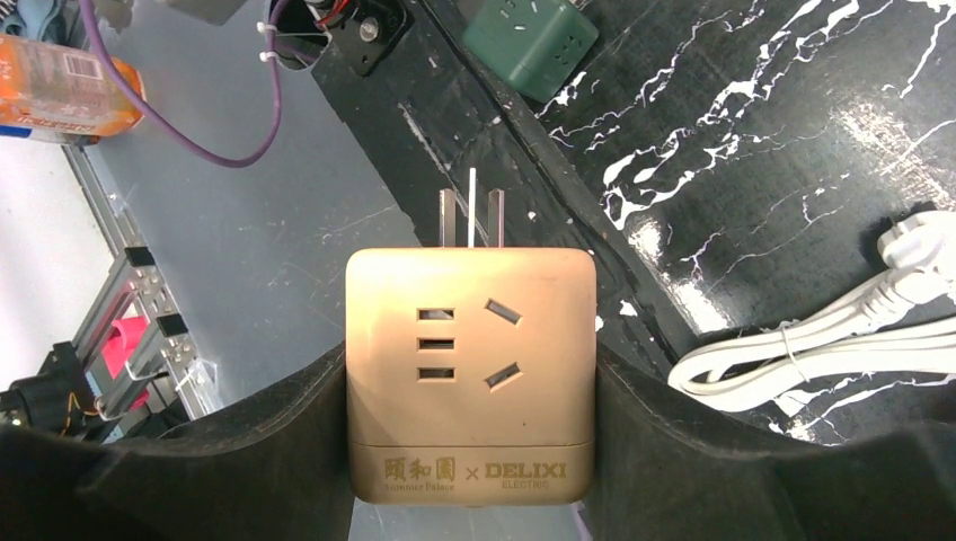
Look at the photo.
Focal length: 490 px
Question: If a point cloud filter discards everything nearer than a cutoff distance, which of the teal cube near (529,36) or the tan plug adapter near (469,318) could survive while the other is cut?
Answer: the teal cube

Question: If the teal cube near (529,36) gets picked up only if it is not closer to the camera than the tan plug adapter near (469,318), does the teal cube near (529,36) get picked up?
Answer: yes

